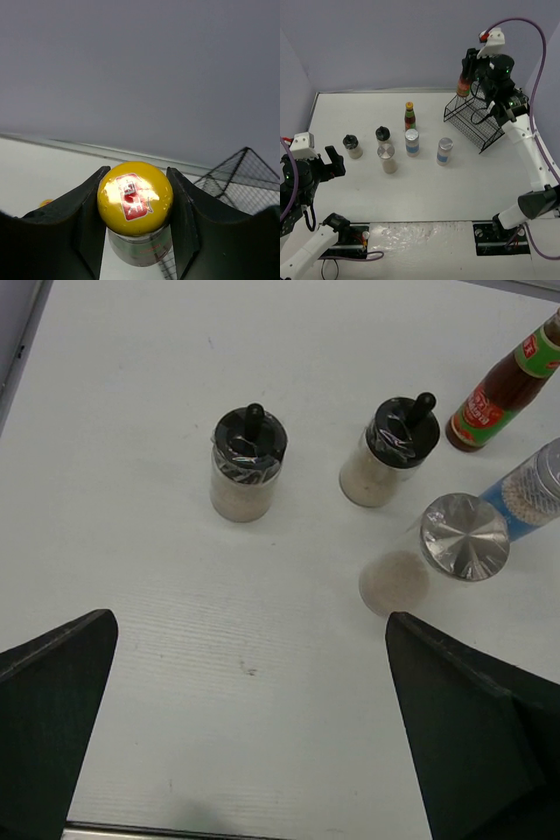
depth of pixel (488, 780) ... 84 millimeters
distance the shakers at (247, 461) to pixel (168, 738) ... 248 millimeters
estimated depth of the shakers at (247, 461) ... 365 millimeters
pixel (327, 692) range from camera ... 427 millimeters
farther one between pixel (322, 438) and pixel (168, 738) ... pixel (322, 438)
distance from camera to pixel (322, 455) ... 507 millimeters
greater camera distance (pixel (241, 665), pixel (452, 716)) ... pixel (241, 665)
line length pixel (327, 692) to pixel (488, 780) ... 353 millimeters
